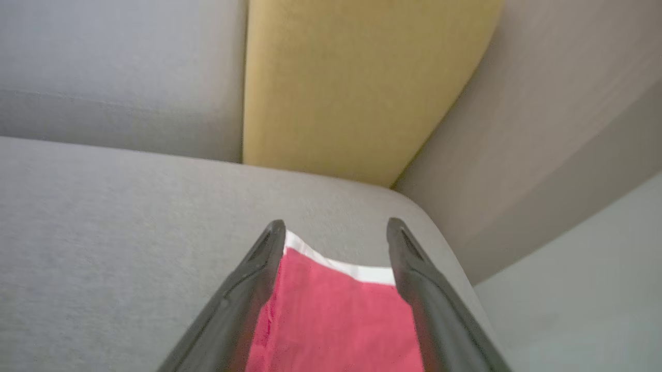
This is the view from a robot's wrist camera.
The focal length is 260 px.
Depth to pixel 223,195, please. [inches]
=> 10.3
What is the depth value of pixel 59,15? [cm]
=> 35.8
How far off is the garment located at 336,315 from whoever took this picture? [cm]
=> 17.4
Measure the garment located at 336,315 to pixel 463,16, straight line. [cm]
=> 36.7
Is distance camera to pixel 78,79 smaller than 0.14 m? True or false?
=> false
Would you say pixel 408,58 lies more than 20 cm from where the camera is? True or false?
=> true
